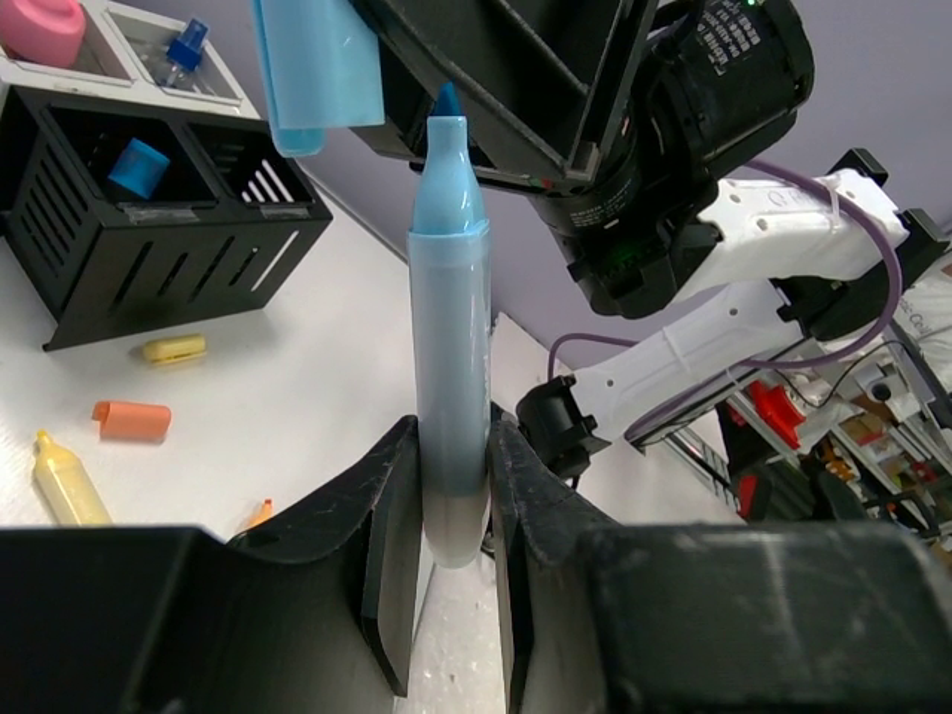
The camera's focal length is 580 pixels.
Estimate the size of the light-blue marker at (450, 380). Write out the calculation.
True size ≈ 10.4 cm
Edges: (446, 85), (453, 567)
Apparent size = √((453 − 446)² + (567 − 85)²) = 482 px
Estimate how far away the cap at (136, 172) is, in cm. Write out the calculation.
True size ≈ 3.2 cm
Edges: (128, 188), (151, 147)
Apparent size = √((151 − 128)² + (188 − 147)²) = 47 px
Depth = focal length × true size ÷ apparent size = 580 × 3.2 ÷ 47 = 39.5 cm
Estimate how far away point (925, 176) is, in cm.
67.2
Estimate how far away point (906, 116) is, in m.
0.641
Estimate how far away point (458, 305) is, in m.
0.117
